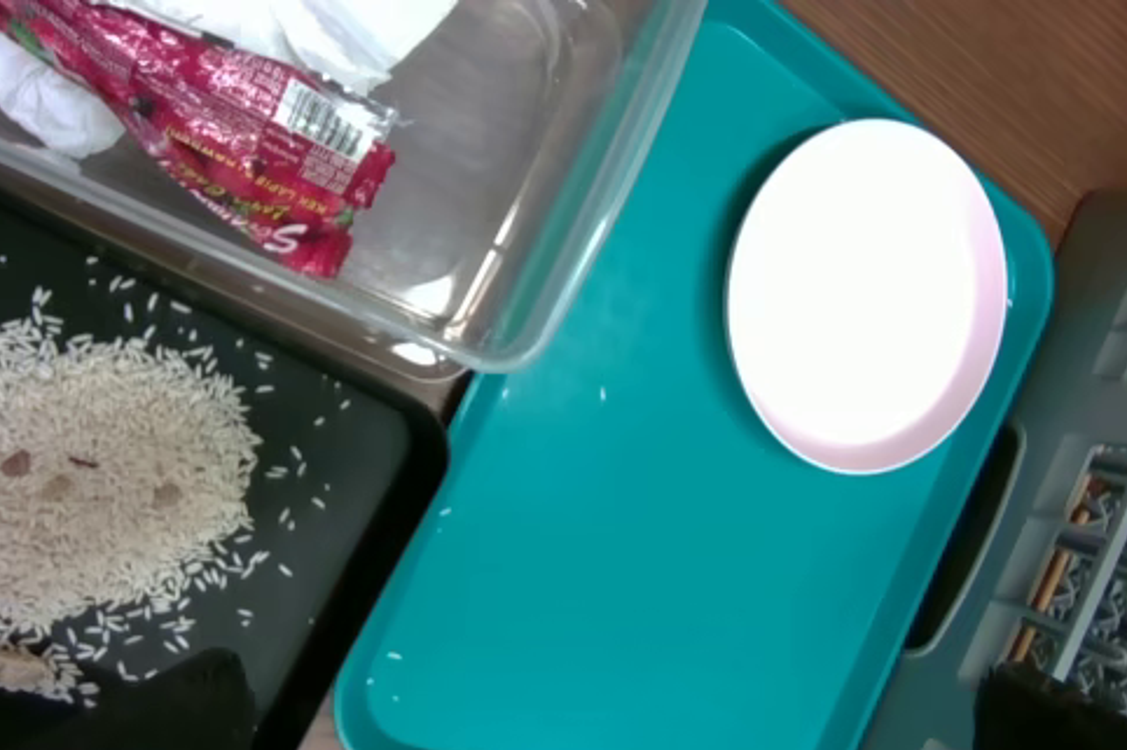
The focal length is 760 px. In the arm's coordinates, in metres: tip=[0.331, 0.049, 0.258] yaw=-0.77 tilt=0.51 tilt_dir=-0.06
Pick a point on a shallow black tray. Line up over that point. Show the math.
Shallow black tray: pixel (377, 447)
Going straight down, the gripper lands at: (383, 424)
Gap right in the image ≈ -0.002 m
Gap up in the image ≈ -0.011 m
Image right, in the arm's axes = (cos(yaw), sin(yaw)) = (cos(-0.77), sin(-0.77)) = (0.718, -0.696)
Image up, in the arm's axes = (-sin(yaw), cos(yaw)) = (0.696, 0.718)
Move = gap right * image right + gap up * image up = -0.002 * (0.718, -0.696) + (-0.011) * (0.696, 0.718) = (-0.009, -0.007) m
Target = tip + move = (0.331, 0.049) + (-0.009, -0.007) = (0.322, 0.042) m
Length of the move = sqrt((-0.009)^2 + (-0.007)^2) = 0.011 m
Lined up already (within 0.02 m)? 0.011 < 0.02, so yes
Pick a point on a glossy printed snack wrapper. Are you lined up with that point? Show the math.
Glossy printed snack wrapper: pixel (270, 143)
Going straight down, the gripper lands at: (383, 424)
Gap right in the image ≈ -0.040 m
Gap up in the image ≈ 0.109 m
Image right, in the arm's axes = (cos(yaw), sin(yaw)) = (cos(-0.77), sin(-0.77)) = (0.718, -0.696)
Image up, in the arm's axes = (-sin(yaw), cos(yaw)) = (0.696, 0.718)
Move = gap right * image right + gap up * image up = -0.040 * (0.718, -0.696) + 0.109 * (0.696, 0.718) = (0.047, 0.106) m
Target = tip + move = (0.331, 0.049) + (0.047, 0.106) = (0.378, 0.155) m
Length of the move = sqrt(0.047^2 + 0.106^2) = 0.116 m
Lined up (within 0.02 m)? 0.116 >= 0.02, so no
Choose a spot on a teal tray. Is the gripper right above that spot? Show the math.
Teal tray: pixel (611, 678)
Going straight down, the gripper lands at: (383, 424)
Gap right in the image ≈ 0.110 m
Gap up in the image ≈ -0.141 m
Image right, in the arm's axes = (cos(yaw), sin(yaw)) = (cos(-0.77), sin(-0.77)) = (0.718, -0.696)
Image up, in the arm's axes = (-sin(yaw), cos(yaw)) = (0.696, 0.718)
Move = gap right * image right + gap up * image up = 0.110 * (0.718, -0.696) + (-0.141) * (0.696, 0.718) = (-0.019, -0.178) m
Target = tip + move = (0.331, 0.049) + (-0.019, -0.178) = (0.312, -0.129) m
Length of the move = sqrt((-0.019)^2 + (-0.178)^2) = 0.179 m
Lined up (within 0.02 m)? 0.179 >= 0.02, so no
